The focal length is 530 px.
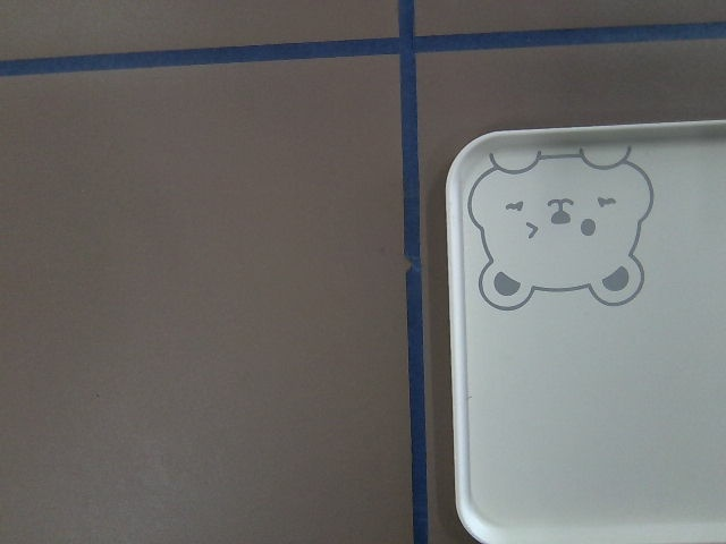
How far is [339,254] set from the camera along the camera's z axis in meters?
0.342

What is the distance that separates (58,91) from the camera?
0.342m

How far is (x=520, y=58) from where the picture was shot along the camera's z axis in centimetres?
32.5

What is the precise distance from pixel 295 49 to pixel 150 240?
155 mm

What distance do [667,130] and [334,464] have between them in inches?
11.77

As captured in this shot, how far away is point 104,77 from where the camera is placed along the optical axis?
1.113ft

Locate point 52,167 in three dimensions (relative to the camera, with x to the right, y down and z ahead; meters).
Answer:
(-0.204, -0.071, 0.346)

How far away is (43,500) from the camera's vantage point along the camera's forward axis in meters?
0.368

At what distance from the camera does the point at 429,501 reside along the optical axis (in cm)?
35.4

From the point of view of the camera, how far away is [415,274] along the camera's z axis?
0.341 metres

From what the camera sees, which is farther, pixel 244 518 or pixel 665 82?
pixel 244 518

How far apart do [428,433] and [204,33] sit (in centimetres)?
29.6

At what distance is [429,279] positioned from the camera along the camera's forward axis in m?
0.340

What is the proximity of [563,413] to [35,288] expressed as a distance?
14.17 inches

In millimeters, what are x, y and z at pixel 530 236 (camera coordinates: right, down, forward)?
(105, -24, 334)

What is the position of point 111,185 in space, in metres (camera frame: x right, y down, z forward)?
(-0.165, -0.059, 0.345)

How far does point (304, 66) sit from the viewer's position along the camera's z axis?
13.08 inches

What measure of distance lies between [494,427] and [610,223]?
15.0 centimetres

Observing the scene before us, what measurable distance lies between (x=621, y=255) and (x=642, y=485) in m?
0.152

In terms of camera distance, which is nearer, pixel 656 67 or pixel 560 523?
pixel 656 67
